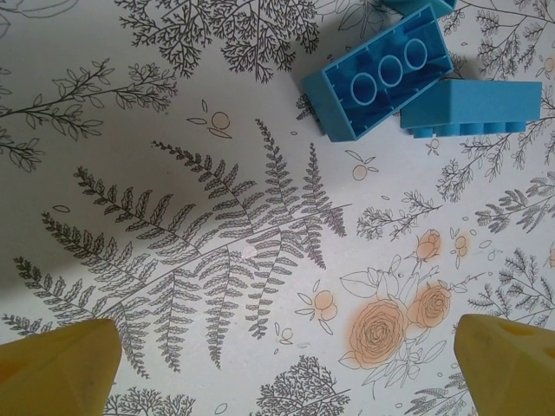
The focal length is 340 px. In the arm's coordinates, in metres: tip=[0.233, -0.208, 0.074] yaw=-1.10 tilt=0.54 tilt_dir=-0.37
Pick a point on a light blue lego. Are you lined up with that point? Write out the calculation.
Light blue lego: pixel (361, 88)
Going straight down, the gripper lands at: (228, 274)
Gap right in the picture ≈ 0.054 m
Gap up in the picture ≈ 0.079 m
Picture right, in the arm's axes = (cos(yaw), sin(yaw)) = (cos(-1.10), sin(-1.10)) = (0.454, -0.891)
Picture up, in the arm's axes = (-sin(yaw), cos(yaw)) = (0.891, 0.454)
Move = gap right · picture right + gap up · picture up = 0.054 · (0.454, -0.891) + 0.079 · (0.891, 0.454) = (0.095, -0.012) m
Goal = tip + move = (0.233, -0.208) + (0.095, -0.012) = (0.328, -0.220) m
Distance to move = √(0.095² + (-0.012)²) = 0.096 m
Lined up (within 0.02 m)? 0.096 ≥ 0.02, so no
